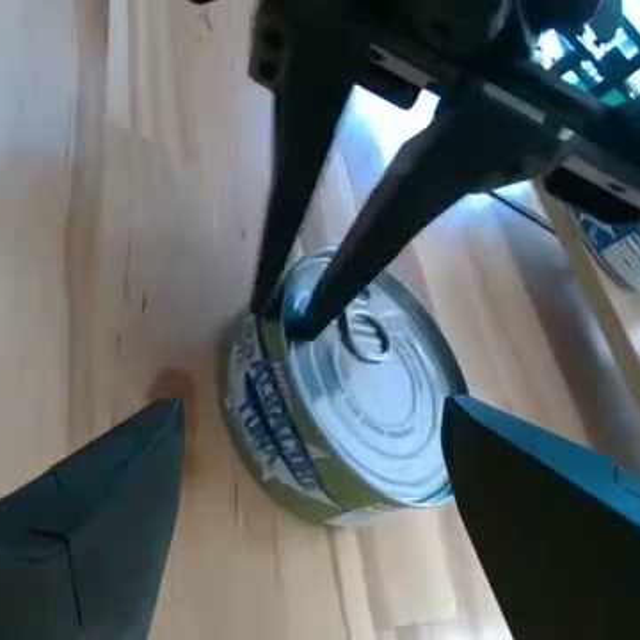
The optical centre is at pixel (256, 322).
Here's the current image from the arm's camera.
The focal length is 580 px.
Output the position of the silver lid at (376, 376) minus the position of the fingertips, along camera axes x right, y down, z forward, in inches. (0.8, -0.1, 2.5)
